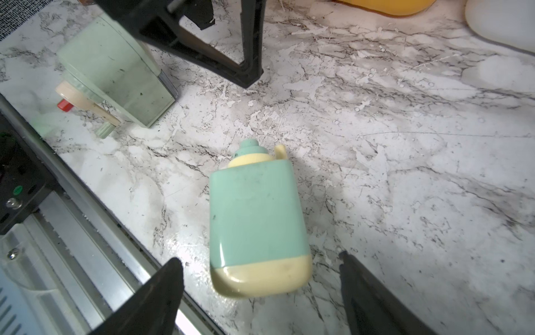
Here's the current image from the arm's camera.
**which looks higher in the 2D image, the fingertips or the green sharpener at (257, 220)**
The green sharpener at (257, 220).

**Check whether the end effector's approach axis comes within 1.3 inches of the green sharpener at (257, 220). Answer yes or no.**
Yes.

